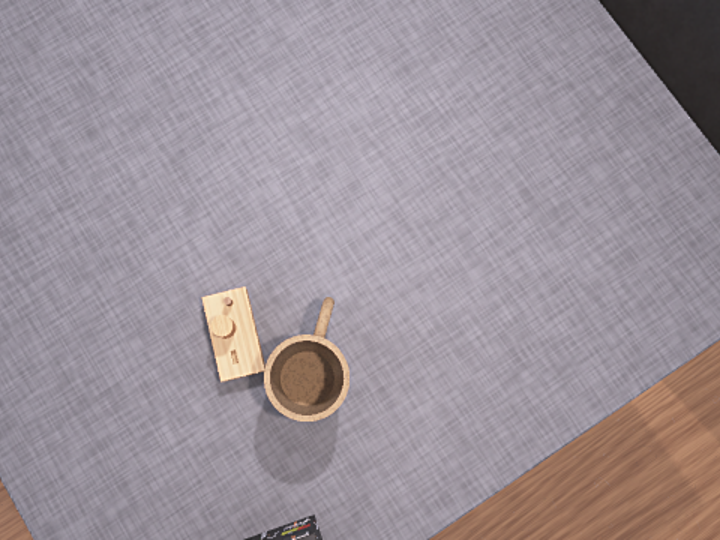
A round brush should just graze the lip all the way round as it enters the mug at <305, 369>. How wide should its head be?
about 61 mm
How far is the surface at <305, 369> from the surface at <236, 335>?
about 73 mm
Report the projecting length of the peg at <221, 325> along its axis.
about 29 mm
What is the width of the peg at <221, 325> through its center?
about 19 mm
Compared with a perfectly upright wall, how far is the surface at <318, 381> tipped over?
about 90 deg
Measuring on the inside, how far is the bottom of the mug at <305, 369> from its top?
about 85 mm
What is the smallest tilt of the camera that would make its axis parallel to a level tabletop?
about 80 deg
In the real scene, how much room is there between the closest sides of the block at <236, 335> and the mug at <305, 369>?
about 7 mm
